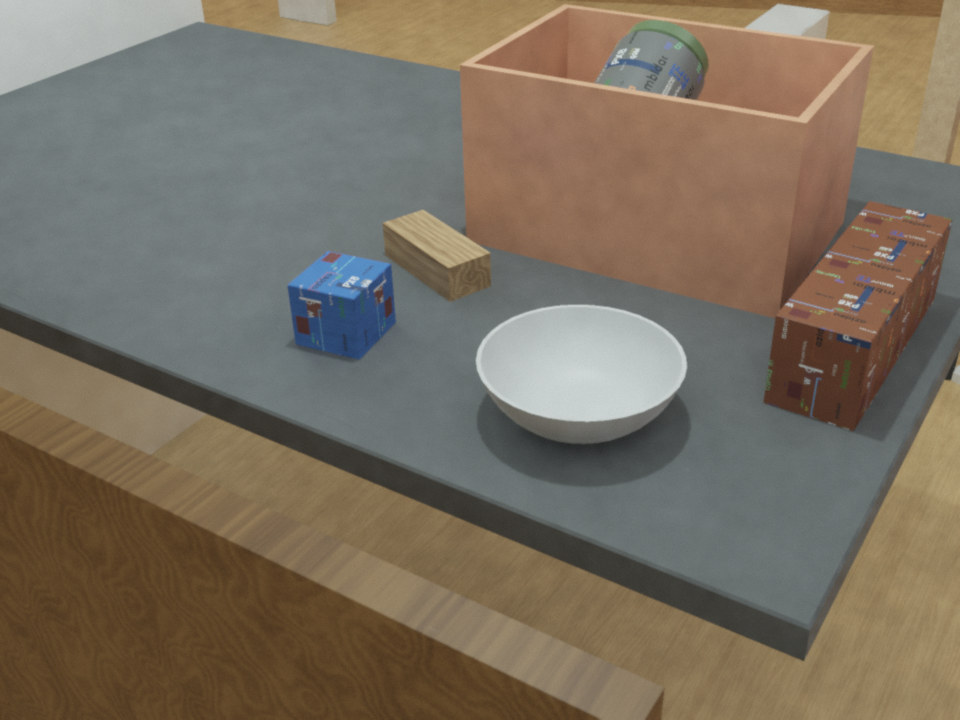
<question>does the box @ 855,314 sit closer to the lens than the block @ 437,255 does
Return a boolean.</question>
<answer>True</answer>
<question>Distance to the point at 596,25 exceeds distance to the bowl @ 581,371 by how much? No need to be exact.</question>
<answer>That's about 0.23 m.</answer>
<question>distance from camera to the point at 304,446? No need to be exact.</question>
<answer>The depth is 0.82 m.</answer>
